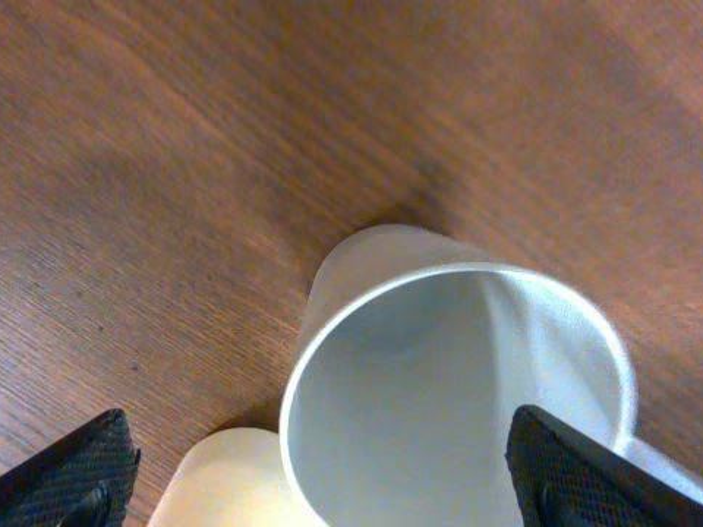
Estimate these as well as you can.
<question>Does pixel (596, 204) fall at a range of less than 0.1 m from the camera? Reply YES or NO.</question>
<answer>NO</answer>
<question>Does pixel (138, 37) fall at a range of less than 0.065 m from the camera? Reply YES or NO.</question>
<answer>NO</answer>
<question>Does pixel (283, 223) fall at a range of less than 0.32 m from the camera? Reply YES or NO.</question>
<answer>YES</answer>
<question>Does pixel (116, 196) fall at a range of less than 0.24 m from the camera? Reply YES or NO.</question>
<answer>YES</answer>
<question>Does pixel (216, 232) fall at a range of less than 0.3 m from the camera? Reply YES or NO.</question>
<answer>YES</answer>
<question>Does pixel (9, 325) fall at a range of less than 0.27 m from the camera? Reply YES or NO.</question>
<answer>YES</answer>
